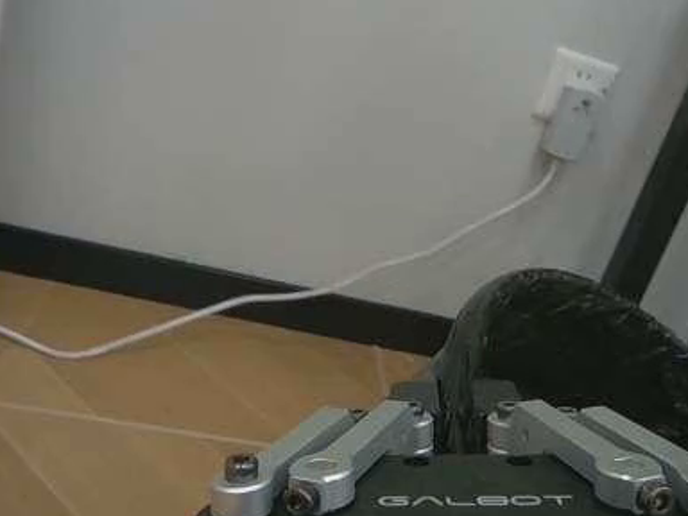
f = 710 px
<question>How much distance separates the camera from the point at (147, 482), in inches? Roughly is fine.</question>
<answer>~24 inches</answer>
<question>What distance separates the point at (581, 99) from the camera, in inches? Roughly is fine.</question>
<answer>~30 inches</answer>
<question>what is distance of the point at (445, 246) to the camera
(in inches) Roughly is fine.</question>
<answer>~34 inches</answer>
